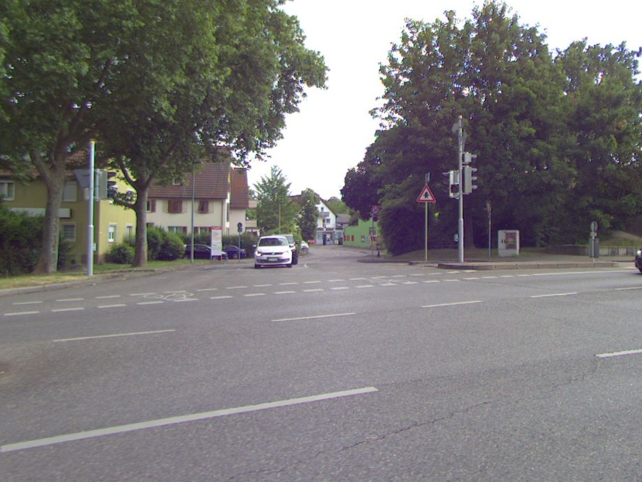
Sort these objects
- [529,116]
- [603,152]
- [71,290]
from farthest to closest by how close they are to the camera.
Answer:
[529,116], [603,152], [71,290]

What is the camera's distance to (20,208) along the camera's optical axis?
115 ft

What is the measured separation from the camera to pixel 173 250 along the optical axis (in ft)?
156

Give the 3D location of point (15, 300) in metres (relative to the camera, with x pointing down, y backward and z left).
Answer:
(1.08, -10.84, 5.77)

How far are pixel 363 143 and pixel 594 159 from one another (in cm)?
3511

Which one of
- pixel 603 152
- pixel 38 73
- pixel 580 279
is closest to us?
pixel 580 279

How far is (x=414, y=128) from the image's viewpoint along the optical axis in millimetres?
30719

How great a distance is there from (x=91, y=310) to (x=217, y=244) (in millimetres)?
40070

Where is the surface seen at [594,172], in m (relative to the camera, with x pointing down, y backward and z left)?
(-3.83, -30.90, -15.88)

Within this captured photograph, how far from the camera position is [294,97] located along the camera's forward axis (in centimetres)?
2867

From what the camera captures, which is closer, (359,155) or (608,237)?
(608,237)

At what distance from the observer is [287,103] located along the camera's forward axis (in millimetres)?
28240

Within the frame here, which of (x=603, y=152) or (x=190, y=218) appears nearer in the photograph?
(x=603, y=152)

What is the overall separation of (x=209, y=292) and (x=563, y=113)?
27111 mm

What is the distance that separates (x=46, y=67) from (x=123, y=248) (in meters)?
27.0

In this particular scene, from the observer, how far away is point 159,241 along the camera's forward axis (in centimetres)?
4840

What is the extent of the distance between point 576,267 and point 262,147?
64.0ft

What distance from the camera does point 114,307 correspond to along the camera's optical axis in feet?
32.1

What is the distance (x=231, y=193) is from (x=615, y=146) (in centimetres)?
5665

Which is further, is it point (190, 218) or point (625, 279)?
point (190, 218)

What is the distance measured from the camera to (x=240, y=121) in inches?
949

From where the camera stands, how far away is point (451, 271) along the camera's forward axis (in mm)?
15563

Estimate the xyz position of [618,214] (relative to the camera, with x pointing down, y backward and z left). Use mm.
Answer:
(-1468, -31581, -17569)
